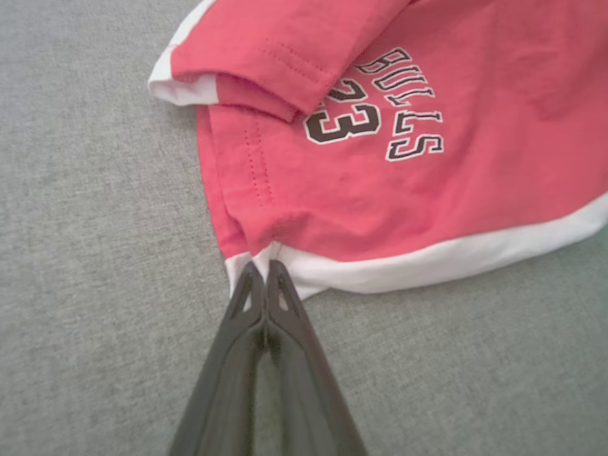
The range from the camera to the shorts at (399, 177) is 0.13 meters.
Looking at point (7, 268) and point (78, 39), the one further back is point (78, 39).
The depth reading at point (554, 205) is 0.15 meters.
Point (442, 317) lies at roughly 0.12 meters from the camera.
